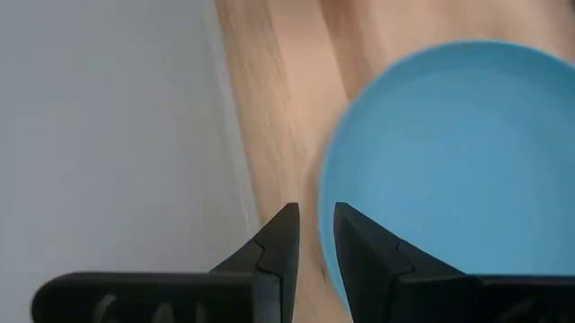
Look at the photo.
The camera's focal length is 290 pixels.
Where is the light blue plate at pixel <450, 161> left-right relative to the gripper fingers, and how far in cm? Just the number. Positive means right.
12.2

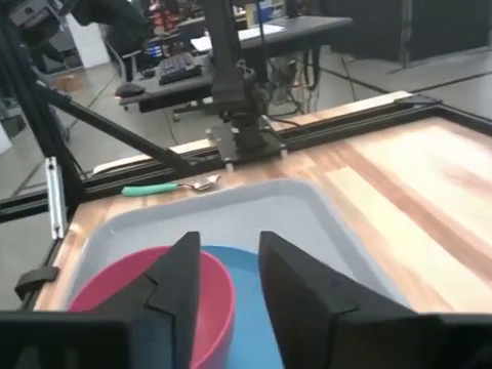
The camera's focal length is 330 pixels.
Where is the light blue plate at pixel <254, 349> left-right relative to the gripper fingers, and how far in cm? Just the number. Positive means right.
4.1

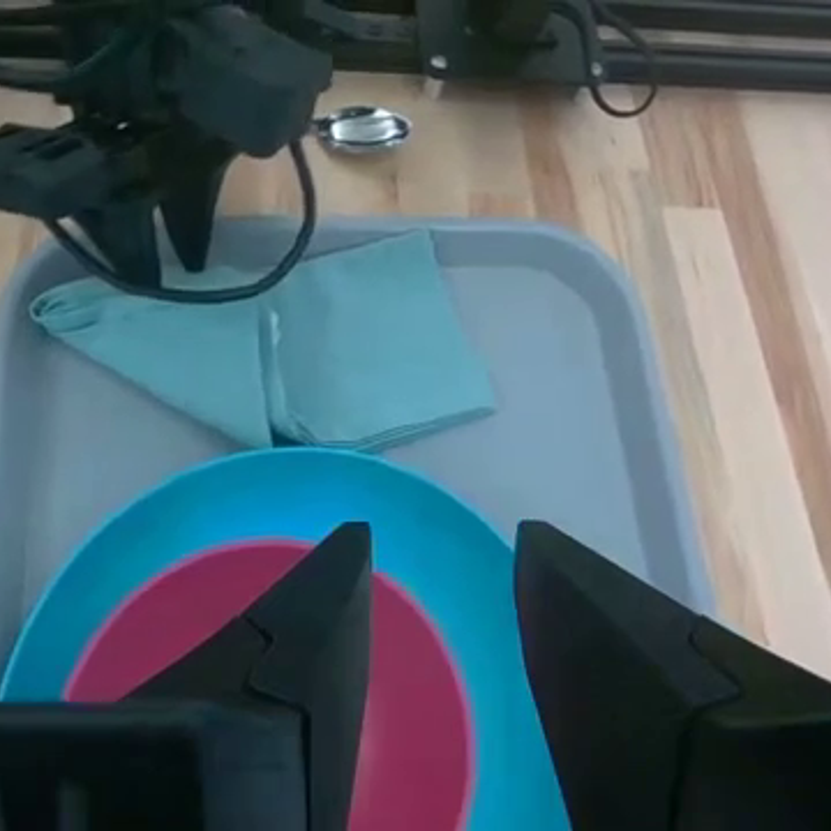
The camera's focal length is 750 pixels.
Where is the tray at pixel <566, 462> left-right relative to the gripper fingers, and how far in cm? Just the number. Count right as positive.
9.7

